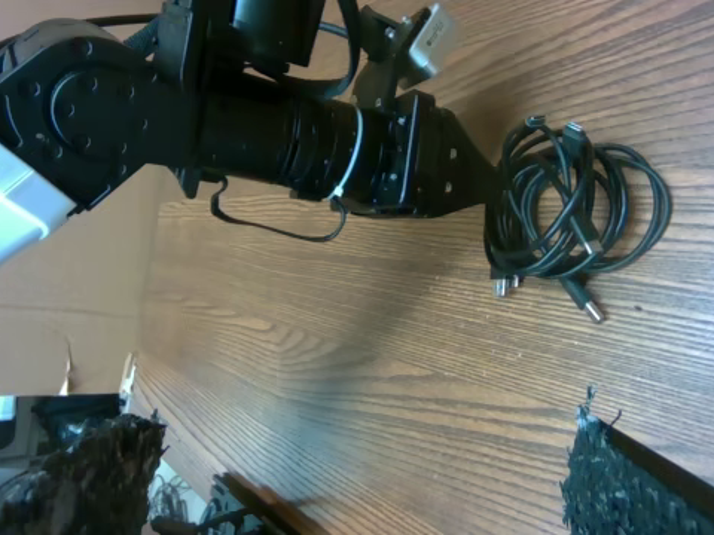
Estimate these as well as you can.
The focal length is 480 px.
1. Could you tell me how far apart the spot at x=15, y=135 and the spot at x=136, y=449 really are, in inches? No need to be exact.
7 inches
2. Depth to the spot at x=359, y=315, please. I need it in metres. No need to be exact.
0.48 metres
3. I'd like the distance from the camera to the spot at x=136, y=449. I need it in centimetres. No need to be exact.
9 centimetres
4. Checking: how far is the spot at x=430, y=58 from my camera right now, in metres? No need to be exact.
0.29 metres
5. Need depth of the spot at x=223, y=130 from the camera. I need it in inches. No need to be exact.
9 inches
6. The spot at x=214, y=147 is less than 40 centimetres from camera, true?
Yes
